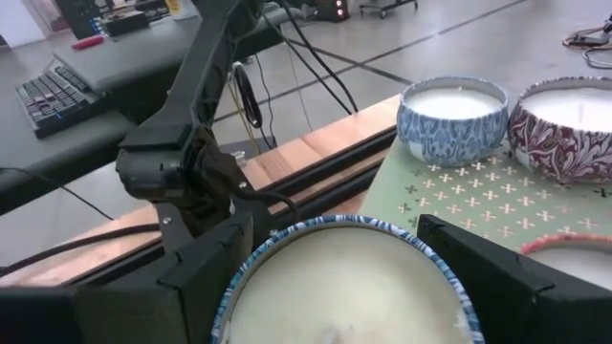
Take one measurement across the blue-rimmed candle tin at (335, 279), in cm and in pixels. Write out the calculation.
True size: about 5.3 cm
Edges: (231, 279), (458, 279)
Size in the image = 458 - 231 = 227 px
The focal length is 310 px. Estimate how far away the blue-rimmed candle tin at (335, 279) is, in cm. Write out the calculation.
Distance from the camera = focal length * true size / size in the image = 310 * 5.3 / 227 = 7.2 cm
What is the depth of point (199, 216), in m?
0.322
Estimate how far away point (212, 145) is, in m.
0.292
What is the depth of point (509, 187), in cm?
16.4
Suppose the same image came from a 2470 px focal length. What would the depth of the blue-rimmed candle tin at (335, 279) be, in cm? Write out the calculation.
Distance from the camera = focal length * true size / size in the image = 2470 * 5.3 / 227 = 57.7 cm
